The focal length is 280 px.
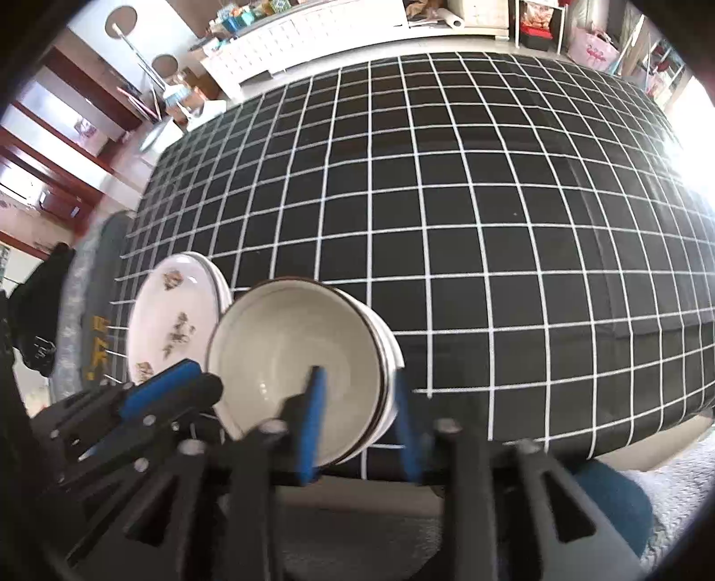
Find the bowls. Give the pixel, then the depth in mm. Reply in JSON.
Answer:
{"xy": [295, 349], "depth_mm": 167}

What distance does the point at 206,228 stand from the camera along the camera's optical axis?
0.32m

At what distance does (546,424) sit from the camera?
168 mm

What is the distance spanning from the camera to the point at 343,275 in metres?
0.25

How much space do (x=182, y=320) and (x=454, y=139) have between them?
37.0cm

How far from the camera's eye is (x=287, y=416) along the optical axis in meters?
0.09

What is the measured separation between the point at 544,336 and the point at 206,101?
2.06 metres

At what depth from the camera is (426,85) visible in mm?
286

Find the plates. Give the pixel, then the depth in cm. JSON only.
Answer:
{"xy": [174, 331], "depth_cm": 26.4}

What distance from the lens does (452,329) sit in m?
0.21

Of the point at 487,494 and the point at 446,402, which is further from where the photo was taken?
the point at 446,402

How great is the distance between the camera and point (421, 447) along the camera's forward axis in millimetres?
73

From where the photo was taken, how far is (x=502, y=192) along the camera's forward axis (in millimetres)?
225

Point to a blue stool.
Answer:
(612,496)

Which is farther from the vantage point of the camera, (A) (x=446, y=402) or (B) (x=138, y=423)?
(A) (x=446, y=402)

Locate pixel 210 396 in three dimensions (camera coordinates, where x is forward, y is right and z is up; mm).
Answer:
(125, -79, -50)

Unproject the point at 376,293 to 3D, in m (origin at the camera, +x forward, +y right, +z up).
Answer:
(0.236, 0.016, 0.009)

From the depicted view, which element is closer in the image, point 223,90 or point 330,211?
point 330,211

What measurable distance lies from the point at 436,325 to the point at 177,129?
6.195 ft

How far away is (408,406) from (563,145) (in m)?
0.34
